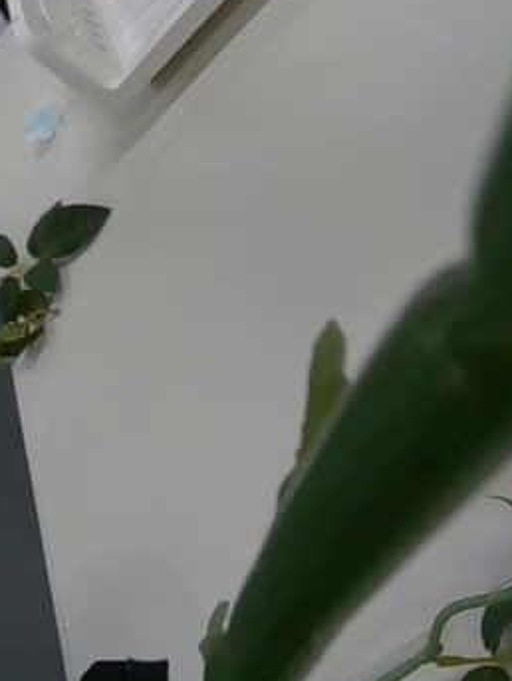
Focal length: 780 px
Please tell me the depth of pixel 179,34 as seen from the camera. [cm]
Approx. 62.9 centimeters
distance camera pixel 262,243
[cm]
Approx. 52.1 centimeters
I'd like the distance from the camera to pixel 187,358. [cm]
Approx. 53.2 centimeters
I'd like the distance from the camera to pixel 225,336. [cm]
Approx. 51.5 centimeters
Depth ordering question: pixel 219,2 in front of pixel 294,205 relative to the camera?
No
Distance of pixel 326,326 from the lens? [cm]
Approx. 46.3 centimeters
